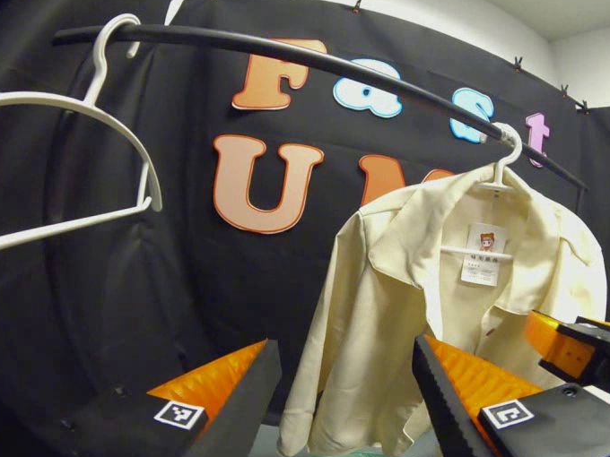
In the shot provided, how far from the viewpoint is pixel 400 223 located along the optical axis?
0.31m

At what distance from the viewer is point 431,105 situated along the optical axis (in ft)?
0.81

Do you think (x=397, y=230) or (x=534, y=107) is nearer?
(x=397, y=230)

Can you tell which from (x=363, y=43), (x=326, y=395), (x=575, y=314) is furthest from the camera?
(x=363, y=43)

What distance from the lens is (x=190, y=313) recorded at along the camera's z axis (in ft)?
3.00

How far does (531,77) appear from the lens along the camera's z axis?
31.60 inches

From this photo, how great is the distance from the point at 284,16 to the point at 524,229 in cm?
103.9

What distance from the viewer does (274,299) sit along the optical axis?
88.3 centimetres

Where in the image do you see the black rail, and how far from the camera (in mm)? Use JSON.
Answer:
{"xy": [310, 62], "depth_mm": 208}

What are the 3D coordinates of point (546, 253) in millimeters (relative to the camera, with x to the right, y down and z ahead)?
(279, 39, 247)

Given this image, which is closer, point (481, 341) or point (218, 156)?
point (481, 341)

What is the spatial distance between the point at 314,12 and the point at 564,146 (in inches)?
49.32

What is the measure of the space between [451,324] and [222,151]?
0.75 meters

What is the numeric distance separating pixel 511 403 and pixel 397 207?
11.42 inches

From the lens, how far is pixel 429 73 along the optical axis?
79.6 centimetres

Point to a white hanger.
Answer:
(497, 184)

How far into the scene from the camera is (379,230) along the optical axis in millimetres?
327

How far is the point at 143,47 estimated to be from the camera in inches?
24.41

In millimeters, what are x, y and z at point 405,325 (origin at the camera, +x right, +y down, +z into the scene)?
(117, 136, 312)
